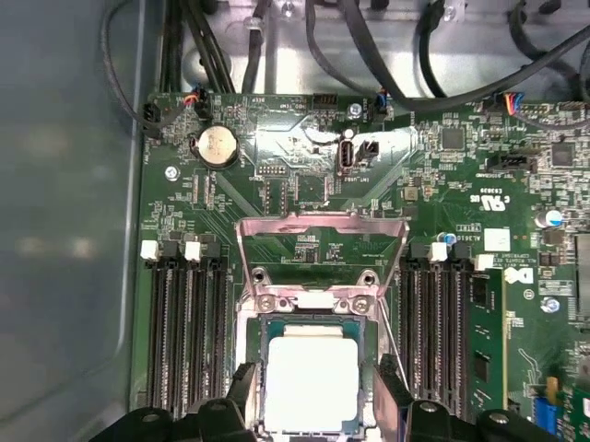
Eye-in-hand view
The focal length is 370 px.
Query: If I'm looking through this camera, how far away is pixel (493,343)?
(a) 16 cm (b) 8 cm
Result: (a) 16 cm
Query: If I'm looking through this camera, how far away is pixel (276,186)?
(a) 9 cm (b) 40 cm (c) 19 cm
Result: (c) 19 cm
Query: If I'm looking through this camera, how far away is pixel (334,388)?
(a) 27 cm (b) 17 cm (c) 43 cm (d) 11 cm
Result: (b) 17 cm
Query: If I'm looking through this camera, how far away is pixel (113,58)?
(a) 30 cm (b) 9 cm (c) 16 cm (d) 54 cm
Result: (c) 16 cm
